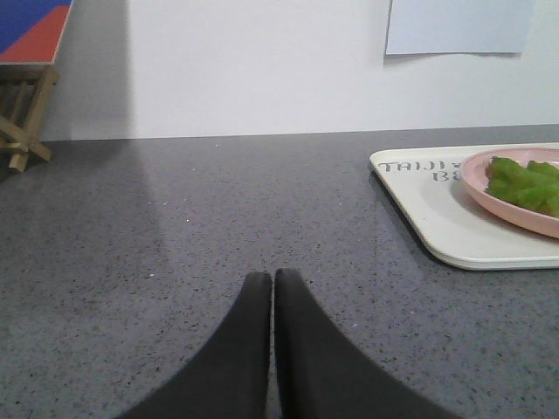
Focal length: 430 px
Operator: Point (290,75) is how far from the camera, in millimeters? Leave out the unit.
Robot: 681
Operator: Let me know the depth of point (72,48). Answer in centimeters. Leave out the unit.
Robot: 66.7
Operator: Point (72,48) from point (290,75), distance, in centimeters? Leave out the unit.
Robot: 33.8
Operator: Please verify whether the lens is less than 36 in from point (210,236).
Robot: Yes.
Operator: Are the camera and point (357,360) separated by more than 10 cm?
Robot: No.
